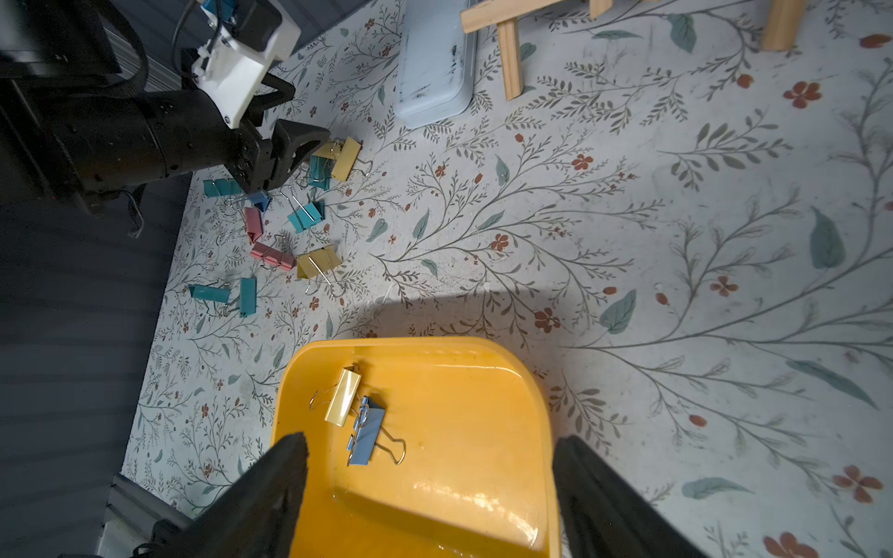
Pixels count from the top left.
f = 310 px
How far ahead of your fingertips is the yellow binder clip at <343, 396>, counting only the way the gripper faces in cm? 16.2 cm in the pointing direction.
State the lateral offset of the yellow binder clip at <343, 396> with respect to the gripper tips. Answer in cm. 9.0 cm left.
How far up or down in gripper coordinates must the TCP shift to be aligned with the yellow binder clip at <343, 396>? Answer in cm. Move the gripper 15.2 cm down.
